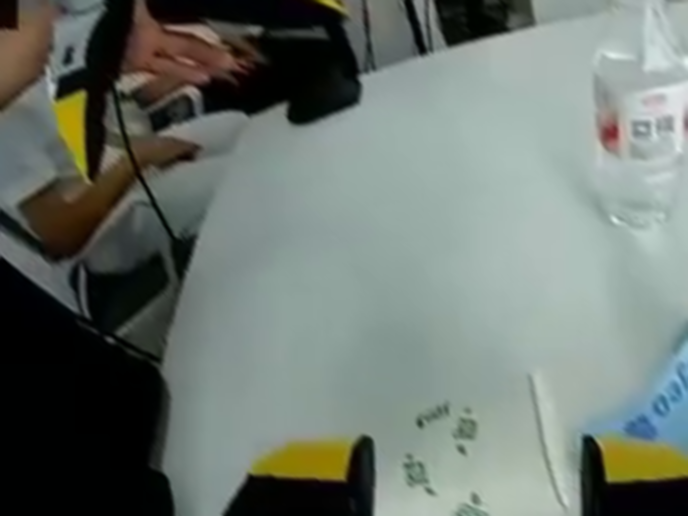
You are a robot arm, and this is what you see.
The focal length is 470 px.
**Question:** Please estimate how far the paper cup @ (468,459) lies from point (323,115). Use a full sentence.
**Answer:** Point (323,115) lies at a distance from the paper cup @ (468,459) of about 18.9 inches.

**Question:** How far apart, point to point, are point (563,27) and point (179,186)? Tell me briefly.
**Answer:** The estimated distance from point (179,186) to point (563,27) is 32.4 inches.

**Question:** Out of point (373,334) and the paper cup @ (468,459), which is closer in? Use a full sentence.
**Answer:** Of the two, point (373,334) and the paper cup @ (468,459), the one nearest the camera is the paper cup @ (468,459).

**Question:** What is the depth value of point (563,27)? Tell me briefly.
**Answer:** The distance between the lens and point (563,27) is 21.0 inches.

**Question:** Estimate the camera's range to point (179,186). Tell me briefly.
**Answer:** The range from the camera to point (179,186) is 39.1 inches.

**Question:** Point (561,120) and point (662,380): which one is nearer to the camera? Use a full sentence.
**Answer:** Of the two, point (561,120) and point (662,380), the one nearest the camera is point (662,380).

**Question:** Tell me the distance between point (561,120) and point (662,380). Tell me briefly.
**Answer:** Straight-line distance, point (561,120) to point (662,380): 11.2 inches.

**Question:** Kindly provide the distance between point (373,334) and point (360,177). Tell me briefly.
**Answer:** The straight-line distance between point (373,334) and point (360,177) is 7.2 inches.

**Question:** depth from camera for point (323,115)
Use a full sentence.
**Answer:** Seen from the camera, point (323,115) lies at a depth of 22.2 inches.

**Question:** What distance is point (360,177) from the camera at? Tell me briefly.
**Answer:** Along the camera's viewing axis, point (360,177) is 17.3 inches out.

